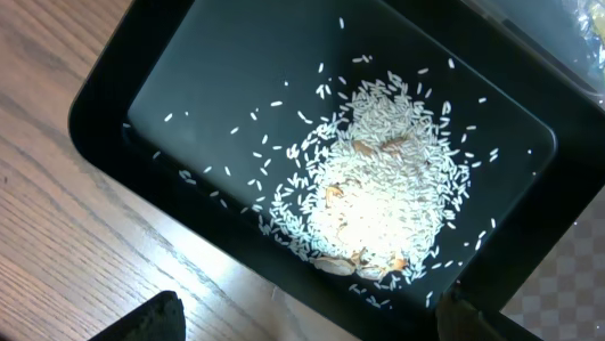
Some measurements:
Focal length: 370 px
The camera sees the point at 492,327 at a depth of 0.07 m.
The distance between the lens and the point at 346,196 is 0.24 m.
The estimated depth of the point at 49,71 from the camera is 0.24 m.
